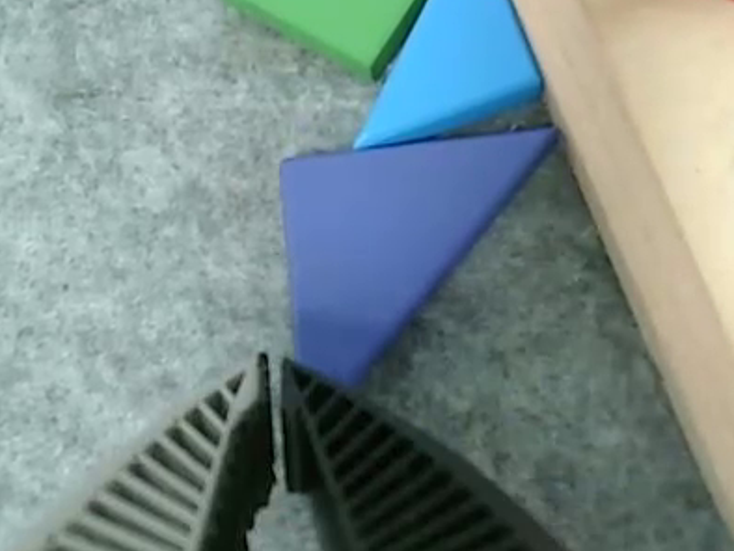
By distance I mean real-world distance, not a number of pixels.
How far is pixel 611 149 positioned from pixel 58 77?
104 mm

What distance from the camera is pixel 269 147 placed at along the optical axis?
0.502 ft

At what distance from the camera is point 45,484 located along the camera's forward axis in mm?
146

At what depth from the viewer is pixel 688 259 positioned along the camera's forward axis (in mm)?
131

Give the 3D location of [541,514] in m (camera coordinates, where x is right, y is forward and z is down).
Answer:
(0.028, 0.136, 0.038)

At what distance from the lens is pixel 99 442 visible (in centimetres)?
14.7

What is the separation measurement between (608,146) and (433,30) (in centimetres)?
3.6

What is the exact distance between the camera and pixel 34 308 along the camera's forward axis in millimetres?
153

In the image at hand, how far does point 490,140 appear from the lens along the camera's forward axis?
0.457 feet

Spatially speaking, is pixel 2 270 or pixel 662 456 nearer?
pixel 662 456

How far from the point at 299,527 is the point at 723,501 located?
0.066 meters

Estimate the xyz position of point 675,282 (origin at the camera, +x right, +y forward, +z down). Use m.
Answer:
(0.048, 0.130, 0.001)

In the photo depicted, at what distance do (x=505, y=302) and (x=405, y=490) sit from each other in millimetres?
54

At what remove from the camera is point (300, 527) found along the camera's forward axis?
0.138m

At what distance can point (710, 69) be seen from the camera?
0.143 meters

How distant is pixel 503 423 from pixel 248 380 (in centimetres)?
4.5

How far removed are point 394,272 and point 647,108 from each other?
0.052 meters

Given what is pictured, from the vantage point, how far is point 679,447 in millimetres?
135

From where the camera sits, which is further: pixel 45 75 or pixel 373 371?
pixel 45 75

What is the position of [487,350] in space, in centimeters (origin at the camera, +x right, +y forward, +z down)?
(2.0, 14.1, 1.3)
